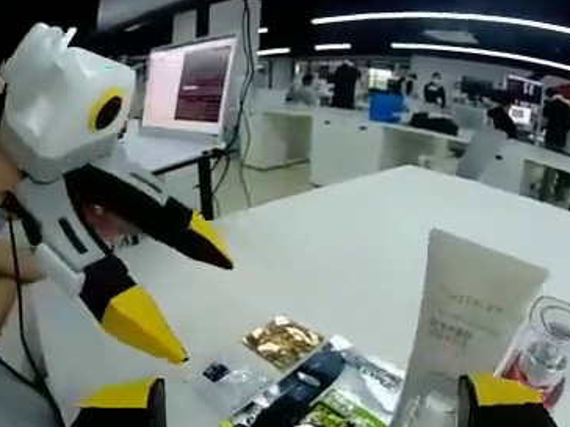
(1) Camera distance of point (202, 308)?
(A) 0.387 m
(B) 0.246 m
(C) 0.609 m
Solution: A
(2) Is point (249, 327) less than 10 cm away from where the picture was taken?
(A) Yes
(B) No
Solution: B
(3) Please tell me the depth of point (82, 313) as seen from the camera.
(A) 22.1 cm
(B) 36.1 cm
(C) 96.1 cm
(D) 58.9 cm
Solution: B
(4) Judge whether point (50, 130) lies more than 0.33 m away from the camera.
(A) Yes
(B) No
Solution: B
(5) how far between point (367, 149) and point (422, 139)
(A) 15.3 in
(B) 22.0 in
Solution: B
